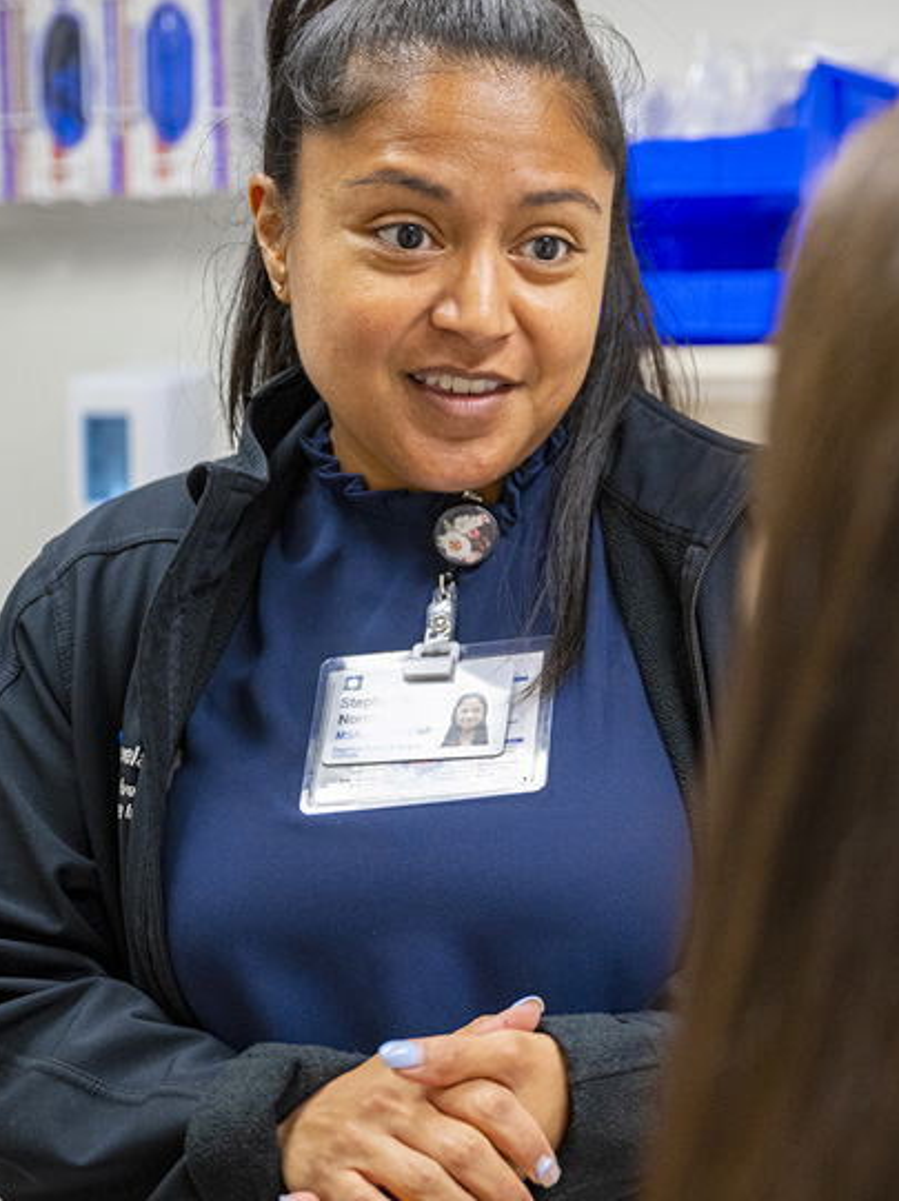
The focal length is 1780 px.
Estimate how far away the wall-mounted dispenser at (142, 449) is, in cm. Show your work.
Endpoints: (69, 438), (217, 438)
True size ≈ 24.5 cm
Size in the image = 217 − 69 = 148 px
Depth = focal length × true size / size in the image = 1780 × 24.5 / 148 = 294.7 cm
